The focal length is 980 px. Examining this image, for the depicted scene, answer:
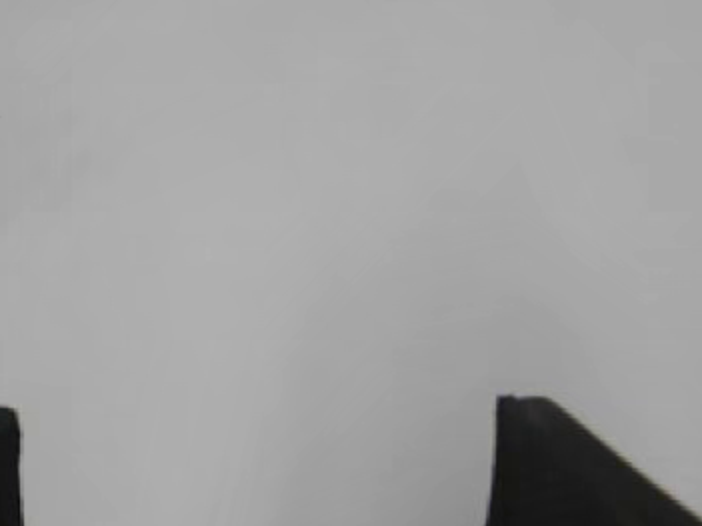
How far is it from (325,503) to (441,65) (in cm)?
23.3

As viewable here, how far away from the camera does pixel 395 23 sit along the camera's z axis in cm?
50.7

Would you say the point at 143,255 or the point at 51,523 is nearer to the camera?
the point at 51,523

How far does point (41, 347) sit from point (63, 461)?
5.2 centimetres

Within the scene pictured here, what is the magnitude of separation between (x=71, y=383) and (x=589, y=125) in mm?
264

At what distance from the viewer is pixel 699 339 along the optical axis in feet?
1.34

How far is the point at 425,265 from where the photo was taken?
0.42m

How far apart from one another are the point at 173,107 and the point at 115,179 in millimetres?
51

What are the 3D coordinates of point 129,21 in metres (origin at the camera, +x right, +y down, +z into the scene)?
(-0.115, -0.125, 0.502)

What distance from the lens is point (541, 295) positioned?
41.6 cm

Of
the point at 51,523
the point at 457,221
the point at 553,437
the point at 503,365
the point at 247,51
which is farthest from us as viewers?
the point at 247,51

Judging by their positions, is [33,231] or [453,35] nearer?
[33,231]

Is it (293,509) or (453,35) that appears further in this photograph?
(453,35)

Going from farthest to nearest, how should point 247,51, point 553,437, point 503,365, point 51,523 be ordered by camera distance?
point 247,51 > point 503,365 > point 51,523 > point 553,437

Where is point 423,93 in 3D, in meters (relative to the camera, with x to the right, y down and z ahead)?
(0.034, -0.082, 0.480)

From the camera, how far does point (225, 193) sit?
1.445 feet

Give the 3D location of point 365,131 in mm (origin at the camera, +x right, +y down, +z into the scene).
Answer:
(6, -62, 464)

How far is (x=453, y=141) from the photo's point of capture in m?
0.46

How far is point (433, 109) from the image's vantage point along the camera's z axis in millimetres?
474

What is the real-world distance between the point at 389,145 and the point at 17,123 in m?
0.18

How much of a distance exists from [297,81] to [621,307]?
186mm

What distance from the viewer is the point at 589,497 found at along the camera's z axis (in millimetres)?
95

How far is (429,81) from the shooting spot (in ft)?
1.59
